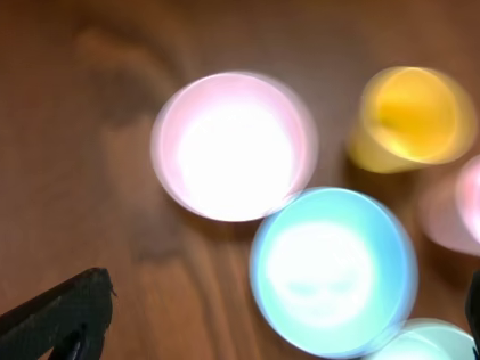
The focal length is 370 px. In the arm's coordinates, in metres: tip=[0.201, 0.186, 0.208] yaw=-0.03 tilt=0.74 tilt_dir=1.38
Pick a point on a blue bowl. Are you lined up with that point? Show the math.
Blue bowl: pixel (332, 253)
Spot straight below the gripper: (250, 268)
Error right in the picture: about 0.069 m
Error up in the picture: about 0.013 m
Picture right, in the arm's axes = (cos(yaw), sin(yaw)) = (cos(-0.03), sin(-0.03)) = (1.000, -0.030)
Picture up, in the arm's axes = (-sin(yaw), cos(yaw)) = (0.030, 1.000)
Move = error right * picture right + error up * picture up = 0.069 * (1.000, -0.030) + 0.013 * (0.030, 1.000) = (0.069, 0.011) m
New position = tip + move = (0.201, 0.186) + (0.069, 0.011) = (0.270, 0.197) m
Length of the move = sqrt(0.069^2 + 0.011^2) = 0.070 m
Lined up (within 0.02 m)? 0.070 >= 0.02, so no
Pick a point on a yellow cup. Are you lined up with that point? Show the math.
Yellow cup: pixel (413, 132)
Spot straight below the gripper: (250, 268)
Error right in the picture: about 0.134 m
Error up in the picture: about 0.114 m
Picture right, in the arm's axes = (cos(yaw), sin(yaw)) = (cos(-0.03), sin(-0.03)) = (1.000, -0.030)
Picture up, in the arm's axes = (-sin(yaw), cos(yaw)) = (0.030, 1.000)
Move = error right * picture right + error up * picture up = 0.134 * (1.000, -0.030) + 0.114 * (0.030, 1.000) = (0.137, 0.110) m
New position = tip + move = (0.201, 0.186) + (0.137, 0.110) = (0.338, 0.296) m
Length of the move = sqrt(0.137^2 + 0.110^2) = 0.176 m
Lined up (within 0.02 m)? 0.176 >= 0.02, so no
